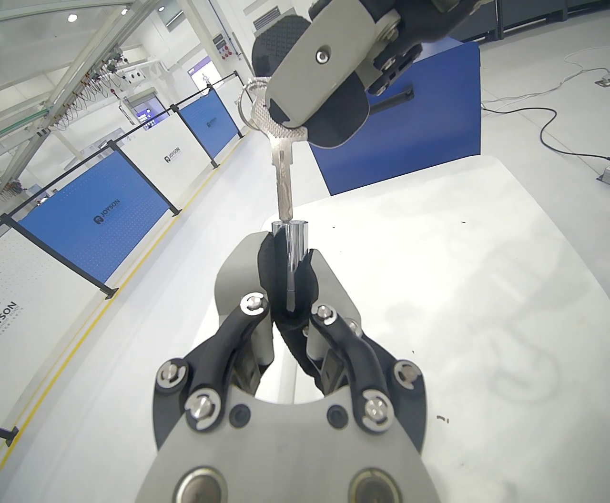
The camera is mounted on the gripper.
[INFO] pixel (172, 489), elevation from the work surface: 27.8 cm
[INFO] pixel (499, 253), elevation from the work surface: 0.0 cm
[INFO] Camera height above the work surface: 32.8 cm
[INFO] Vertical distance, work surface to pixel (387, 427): 25.7 cm
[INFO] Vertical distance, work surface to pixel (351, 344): 25.2 cm
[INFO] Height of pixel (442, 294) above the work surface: 0.0 cm
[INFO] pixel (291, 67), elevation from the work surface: 32.6 cm
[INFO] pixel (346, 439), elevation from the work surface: 26.0 cm
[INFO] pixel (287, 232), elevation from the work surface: 26.5 cm
